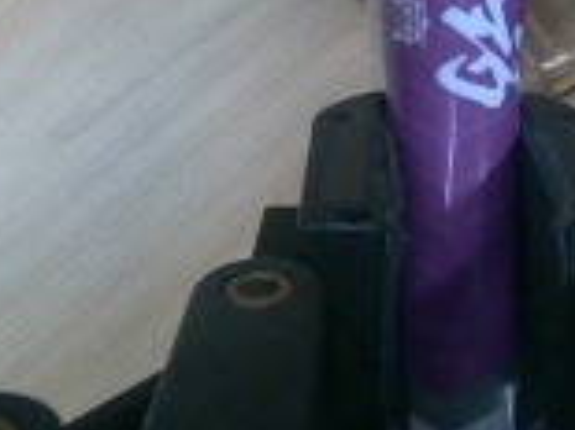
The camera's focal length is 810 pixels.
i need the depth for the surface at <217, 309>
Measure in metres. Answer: 0.074 metres
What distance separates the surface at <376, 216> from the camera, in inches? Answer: 3.1 inches
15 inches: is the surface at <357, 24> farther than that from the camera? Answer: No
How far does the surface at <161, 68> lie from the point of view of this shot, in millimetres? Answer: 254 millimetres
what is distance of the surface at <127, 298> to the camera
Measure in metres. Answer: 0.257 metres
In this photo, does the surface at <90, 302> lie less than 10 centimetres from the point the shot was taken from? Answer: No
